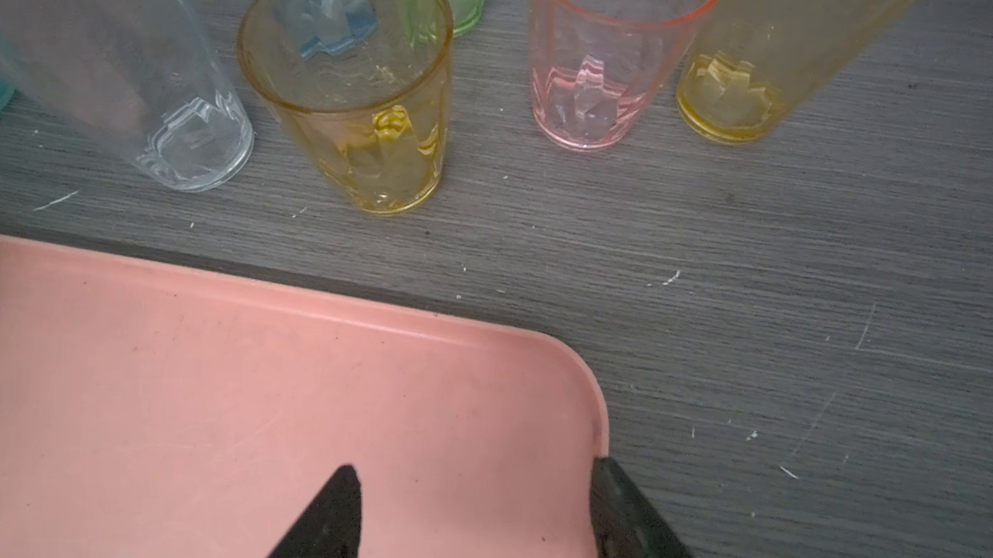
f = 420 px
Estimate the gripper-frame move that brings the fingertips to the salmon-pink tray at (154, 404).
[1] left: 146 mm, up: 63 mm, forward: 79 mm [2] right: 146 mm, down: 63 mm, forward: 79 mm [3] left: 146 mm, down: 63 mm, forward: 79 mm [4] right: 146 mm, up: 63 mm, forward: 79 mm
[3]
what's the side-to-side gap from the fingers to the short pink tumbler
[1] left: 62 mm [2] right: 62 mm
[2]
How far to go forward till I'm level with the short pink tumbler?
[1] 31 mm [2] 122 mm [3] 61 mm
[2]
